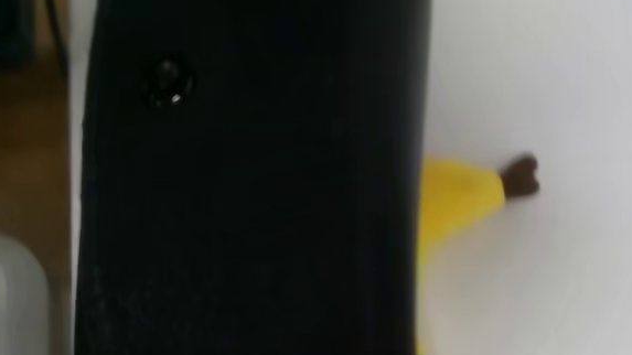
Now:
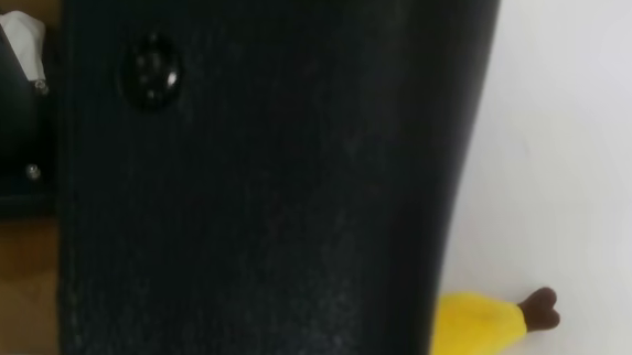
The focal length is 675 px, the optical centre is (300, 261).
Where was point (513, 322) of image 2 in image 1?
[492, 191]
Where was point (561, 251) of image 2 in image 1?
[545, 117]
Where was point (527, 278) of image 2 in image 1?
[508, 145]
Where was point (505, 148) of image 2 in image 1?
[491, 6]
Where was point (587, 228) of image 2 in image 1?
[572, 92]
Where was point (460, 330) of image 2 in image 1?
[438, 199]
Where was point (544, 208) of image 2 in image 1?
[528, 72]
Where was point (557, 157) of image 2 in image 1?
[544, 15]
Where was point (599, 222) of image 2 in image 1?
[585, 85]
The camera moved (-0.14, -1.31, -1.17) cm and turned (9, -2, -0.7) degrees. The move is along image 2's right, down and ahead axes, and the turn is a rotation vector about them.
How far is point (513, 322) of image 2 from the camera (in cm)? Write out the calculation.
Match in image 1: (492, 191)
Lens distortion: small
Without the rotation = (492, 191) rotated by (-9, 2, 0.7) degrees = (517, 300)
Shift in y = 300 - 322 = -22 px
Pixels from centre = 300 - 261 = 39 px
Depth = (focal length * move down - pixels from centre * move ahead) / shift = (675 * (-1.31) - 39 * (-1.17)) / (-22) = (-884.25 - (-45.63)) / (-22) = -838.62 / (-22) = 38.1 cm
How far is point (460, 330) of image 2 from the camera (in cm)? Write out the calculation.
Match in image 1: (438, 199)
Lens distortion: small
Without the rotation = (438, 199) rotated by (-9, 2, 0.7) degrees = (463, 307)
Shift in y = 307 - 330 = -23 px
Pixels from centre = 307 - 261 = 46 px
Depth = (focal length * move down - pixels from centre * move ahead) / shift = (675 * (-1.31) - 46 * (-1.17)) / (-23) = (-884.25 - (-53.82)) / (-23) = -830.43 / (-23) = 36.1 cm
